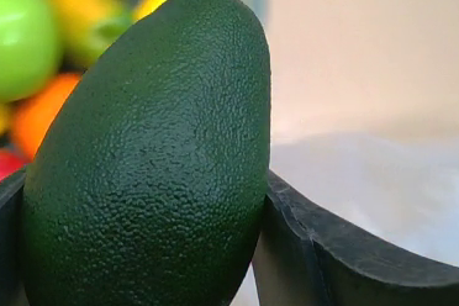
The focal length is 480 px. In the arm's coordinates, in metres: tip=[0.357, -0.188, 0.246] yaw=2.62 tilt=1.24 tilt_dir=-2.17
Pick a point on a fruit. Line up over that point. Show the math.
Fruit: at (146, 181)
Where the gripper would land: (146, 173)
Error right in the picture ≈ -0.010 m
Error up in the picture ≈ -0.014 m
Picture right, in the arm's axes = (cos(yaw), sin(yaw)) = (cos(2.62), sin(2.62)) = (-0.867, 0.498)
Picture up, in the arm's axes = (-sin(yaw), cos(yaw)) = (-0.498, -0.867)
Move = error right * picture right + error up * picture up = -0.010 * (-0.867, 0.498) + (-0.014) * (-0.498, -0.867) = (0.016, 0.007) m
Target = tip + move = (0.357, -0.188) + (0.016, 0.007) = (0.373, -0.181) m
Distance to move = sqrt(0.016^2 + 0.007^2) = 0.017 m
Lined up before the move (within 0.02 m)? 0.017 < 0.02, so yes
